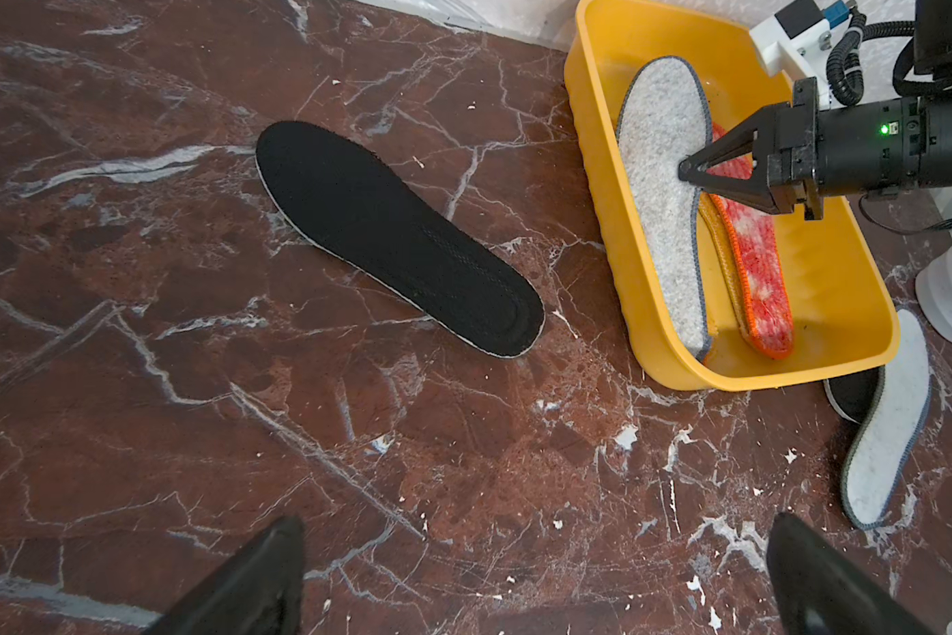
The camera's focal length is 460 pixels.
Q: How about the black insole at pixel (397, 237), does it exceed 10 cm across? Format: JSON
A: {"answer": false}
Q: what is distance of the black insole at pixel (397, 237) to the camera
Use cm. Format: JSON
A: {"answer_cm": 33}
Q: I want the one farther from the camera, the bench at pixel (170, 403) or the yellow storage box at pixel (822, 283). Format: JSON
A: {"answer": "yellow storage box"}
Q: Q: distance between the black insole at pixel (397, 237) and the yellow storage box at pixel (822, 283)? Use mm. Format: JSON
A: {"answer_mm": 396}
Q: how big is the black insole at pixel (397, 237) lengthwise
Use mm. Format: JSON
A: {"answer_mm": 237}
